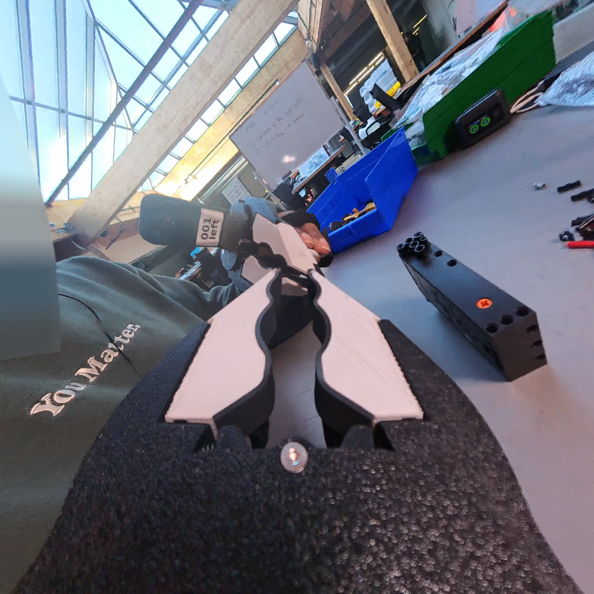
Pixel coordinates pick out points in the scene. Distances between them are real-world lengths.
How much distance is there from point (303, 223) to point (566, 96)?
43.8 cm

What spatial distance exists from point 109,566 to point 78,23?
8201 millimetres

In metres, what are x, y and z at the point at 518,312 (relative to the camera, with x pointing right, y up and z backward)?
(0.118, -0.008, -0.133)

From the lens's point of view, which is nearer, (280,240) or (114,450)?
(114,450)

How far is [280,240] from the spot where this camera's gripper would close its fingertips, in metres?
0.059

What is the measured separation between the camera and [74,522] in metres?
0.046

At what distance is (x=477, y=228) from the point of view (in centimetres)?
29.6

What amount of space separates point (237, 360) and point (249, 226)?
0.193 metres

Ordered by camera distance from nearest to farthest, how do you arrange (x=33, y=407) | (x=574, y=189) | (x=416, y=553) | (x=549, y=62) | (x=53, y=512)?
(x=416, y=553) < (x=53, y=512) < (x=33, y=407) < (x=574, y=189) < (x=549, y=62)

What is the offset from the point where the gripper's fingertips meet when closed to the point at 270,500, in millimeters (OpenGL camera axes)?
(-5, -52, 107)

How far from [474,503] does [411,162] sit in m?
0.675

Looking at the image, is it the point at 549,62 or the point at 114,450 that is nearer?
the point at 114,450

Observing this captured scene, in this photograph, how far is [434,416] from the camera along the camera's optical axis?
6.3cm

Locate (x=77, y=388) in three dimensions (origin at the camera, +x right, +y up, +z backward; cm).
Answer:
(-18.1, -7.5, -20.5)

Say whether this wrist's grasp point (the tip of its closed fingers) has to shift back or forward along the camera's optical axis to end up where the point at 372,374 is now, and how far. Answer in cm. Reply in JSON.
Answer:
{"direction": "back", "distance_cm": 7.8}

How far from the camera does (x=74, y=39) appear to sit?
4785 mm

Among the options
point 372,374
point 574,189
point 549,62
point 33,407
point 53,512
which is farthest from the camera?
point 549,62

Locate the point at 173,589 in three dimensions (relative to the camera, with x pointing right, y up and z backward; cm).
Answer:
(-1.8, -4.3, -3.7)

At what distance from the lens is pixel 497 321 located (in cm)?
13.4

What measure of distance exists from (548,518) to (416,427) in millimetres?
120

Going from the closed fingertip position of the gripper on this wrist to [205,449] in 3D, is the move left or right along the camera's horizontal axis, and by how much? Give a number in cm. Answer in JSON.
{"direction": "left", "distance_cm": 2.2}

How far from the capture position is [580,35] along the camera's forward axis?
2.569m

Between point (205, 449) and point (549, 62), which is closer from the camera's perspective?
point (205, 449)

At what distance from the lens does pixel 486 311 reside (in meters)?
0.141

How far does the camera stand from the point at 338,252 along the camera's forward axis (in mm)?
556

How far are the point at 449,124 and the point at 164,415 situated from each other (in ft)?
2.270

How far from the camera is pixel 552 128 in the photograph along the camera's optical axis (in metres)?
0.341
